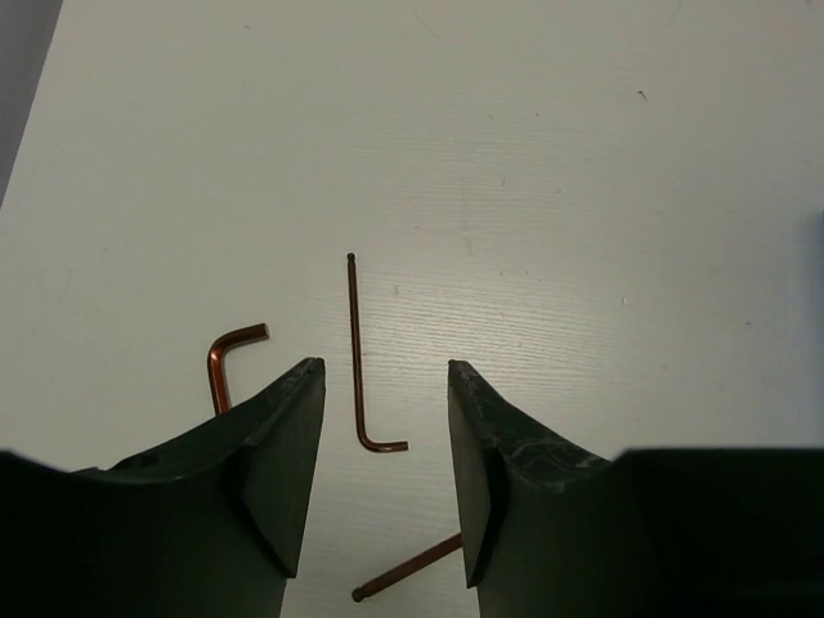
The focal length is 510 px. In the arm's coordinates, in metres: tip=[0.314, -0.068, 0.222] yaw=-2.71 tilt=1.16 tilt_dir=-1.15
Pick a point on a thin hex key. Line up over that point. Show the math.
Thin hex key: pixel (379, 447)
Spot straight below the gripper: (391, 420)
Offset right in the image ≈ -0.007 m
Offset up in the image ≈ -0.019 m
Image right, in the arm's axes = (cos(yaw), sin(yaw)) = (cos(-2.71), sin(-2.71)) = (-0.908, -0.418)
Image up, in the arm's axes = (-sin(yaw), cos(yaw)) = (0.418, -0.908)
Move = offset right · image right + offset up · image up = -0.007 · (-0.908, -0.418) + (-0.019) · (0.418, -0.908) = (-0.002, 0.020) m
Target = tip + move = (0.314, -0.068) + (-0.002, 0.020) = (0.312, -0.048) m
Length of the move = √((-0.002)² + 0.020²) = 0.02010 m
Lined up already (within 0.02 m)? 0.02010 ≥ 0.02, so no
